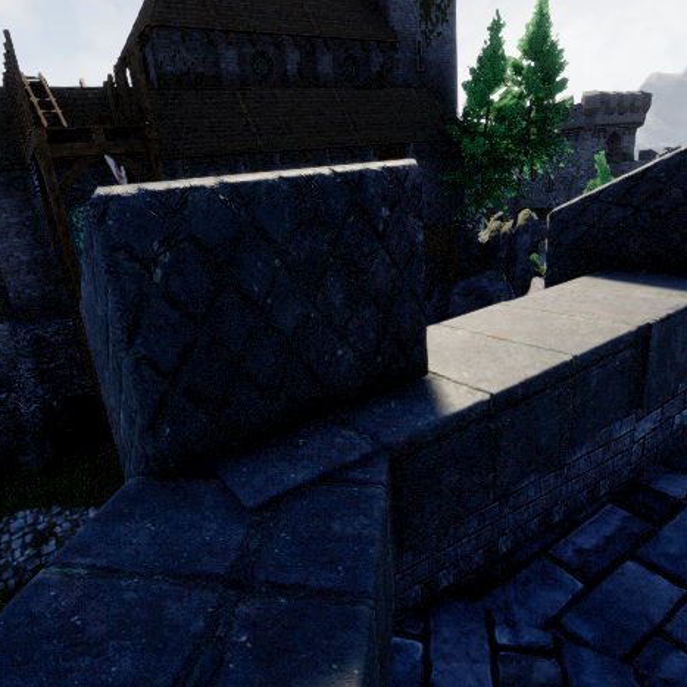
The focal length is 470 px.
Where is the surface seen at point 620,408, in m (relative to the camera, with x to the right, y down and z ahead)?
(1.57, 0.37, 2.82)

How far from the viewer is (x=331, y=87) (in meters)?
27.9

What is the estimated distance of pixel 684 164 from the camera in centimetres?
362

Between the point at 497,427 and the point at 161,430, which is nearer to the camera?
the point at 161,430

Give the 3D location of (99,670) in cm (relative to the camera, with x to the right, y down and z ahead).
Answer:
(-53, 71, 98)

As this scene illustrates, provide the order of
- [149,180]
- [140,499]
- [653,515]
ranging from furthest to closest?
[149,180] → [653,515] → [140,499]

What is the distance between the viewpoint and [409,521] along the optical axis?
1.92 metres

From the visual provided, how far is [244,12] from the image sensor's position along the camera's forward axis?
24377 millimetres

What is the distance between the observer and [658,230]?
12.6 ft

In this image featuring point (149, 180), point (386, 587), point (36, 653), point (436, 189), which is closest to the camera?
point (36, 653)

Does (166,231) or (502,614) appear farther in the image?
(502,614)

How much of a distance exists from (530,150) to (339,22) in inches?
568

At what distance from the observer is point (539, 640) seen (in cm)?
211

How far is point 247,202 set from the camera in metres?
1.61

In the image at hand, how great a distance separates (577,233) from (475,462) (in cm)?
309

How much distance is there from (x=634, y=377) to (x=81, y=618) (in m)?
2.93

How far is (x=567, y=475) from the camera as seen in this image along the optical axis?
2706 millimetres

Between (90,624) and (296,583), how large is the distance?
1.66 feet

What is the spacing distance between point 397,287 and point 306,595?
133 centimetres

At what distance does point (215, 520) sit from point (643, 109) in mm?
67201

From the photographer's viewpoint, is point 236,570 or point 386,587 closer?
point 236,570

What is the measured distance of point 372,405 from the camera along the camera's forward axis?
2066 millimetres

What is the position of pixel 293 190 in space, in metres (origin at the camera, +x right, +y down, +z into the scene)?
(-0.19, -0.55, 1.70)
